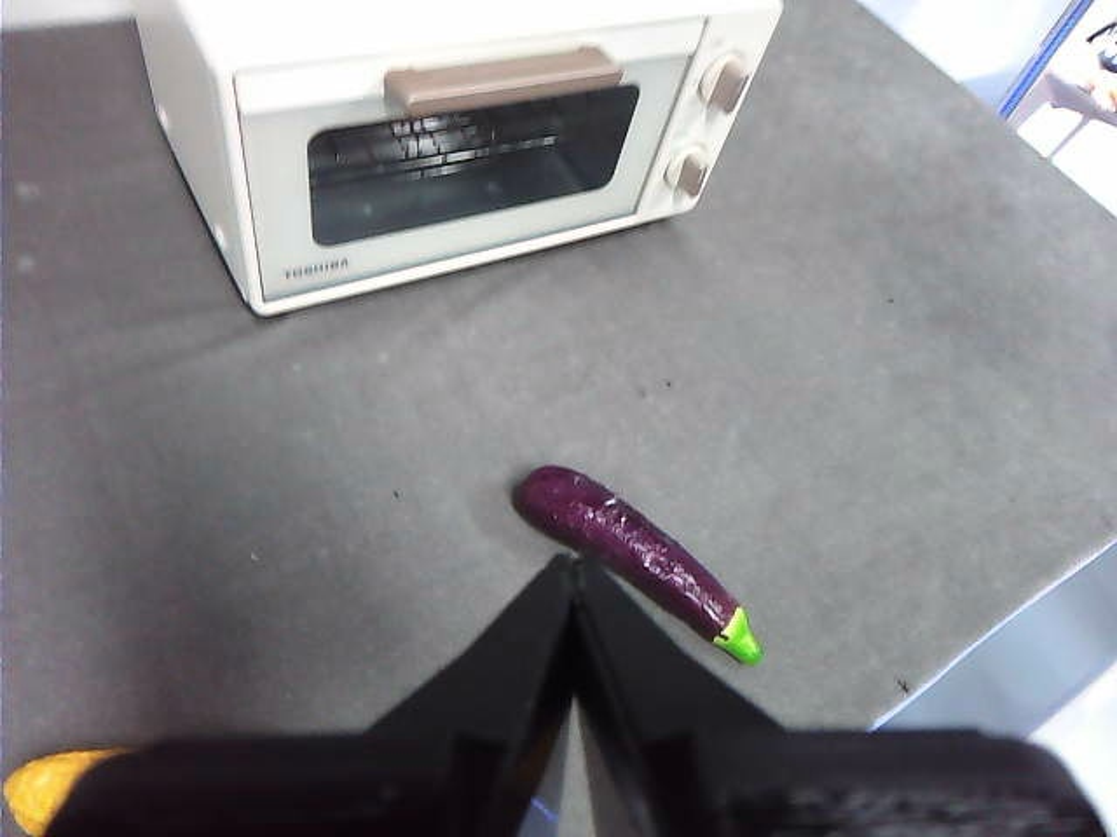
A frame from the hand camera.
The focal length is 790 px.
Q: Camera-to-handle range (mm)? Leave out the unit.
A: 421
Q: how wide the handle is (mm)? Leave out the unit.
A: 25
Q: Ignore everything else; how wide is the eggplant (mm)? Leave out the unit.
A: 34
Q: Could you tell me how long the eggplant is in the real world (mm)? Leave out the unit.
A: 154
Q: Compute the real length of the handle. Report lengths in mm. Leave out the unit.
A: 132
